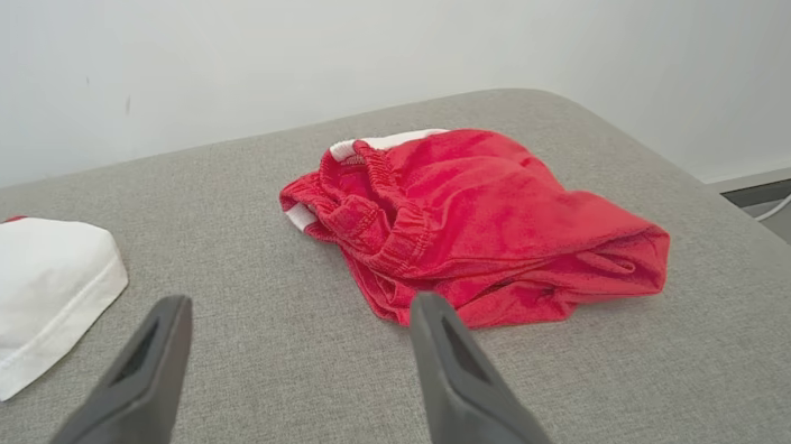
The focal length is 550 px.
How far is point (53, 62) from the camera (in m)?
0.58
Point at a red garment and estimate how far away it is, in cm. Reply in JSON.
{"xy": [447, 212], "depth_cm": 27.8}
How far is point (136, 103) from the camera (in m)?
0.62
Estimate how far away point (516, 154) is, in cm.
36.4
